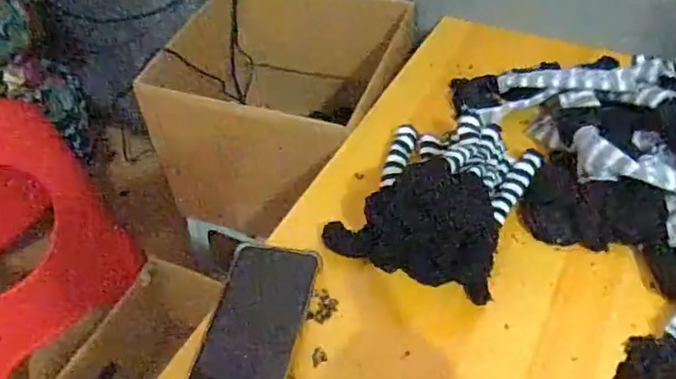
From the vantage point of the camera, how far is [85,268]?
0.858m

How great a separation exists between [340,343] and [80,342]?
1.813ft

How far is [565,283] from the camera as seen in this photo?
19.40 inches

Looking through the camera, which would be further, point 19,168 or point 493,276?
point 19,168

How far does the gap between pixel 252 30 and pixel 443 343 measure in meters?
0.646

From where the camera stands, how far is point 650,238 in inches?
19.41

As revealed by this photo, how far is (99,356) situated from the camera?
2.856ft

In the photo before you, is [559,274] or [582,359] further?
[559,274]

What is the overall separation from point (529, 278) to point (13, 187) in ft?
2.103

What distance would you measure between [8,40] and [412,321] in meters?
0.580

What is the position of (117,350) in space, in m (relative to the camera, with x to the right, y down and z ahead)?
(-0.338, 0.247, 0.889)

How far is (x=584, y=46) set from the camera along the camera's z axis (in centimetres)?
72.5

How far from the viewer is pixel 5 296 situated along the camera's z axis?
2.606 feet

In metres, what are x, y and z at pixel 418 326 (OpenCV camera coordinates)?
(0.065, 0.112, 0.474)

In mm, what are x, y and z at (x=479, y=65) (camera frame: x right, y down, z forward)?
(174, -153, 716)

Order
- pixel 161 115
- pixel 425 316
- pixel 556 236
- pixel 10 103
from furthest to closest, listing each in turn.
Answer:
pixel 161 115 > pixel 10 103 > pixel 556 236 > pixel 425 316

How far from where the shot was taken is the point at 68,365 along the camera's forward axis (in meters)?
0.843

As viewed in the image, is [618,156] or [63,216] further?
[63,216]

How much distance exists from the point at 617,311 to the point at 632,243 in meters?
0.068

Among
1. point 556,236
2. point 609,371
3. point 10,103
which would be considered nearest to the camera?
point 609,371

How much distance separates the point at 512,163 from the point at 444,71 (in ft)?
0.597

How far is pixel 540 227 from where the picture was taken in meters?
0.536

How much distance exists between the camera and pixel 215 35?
908 millimetres
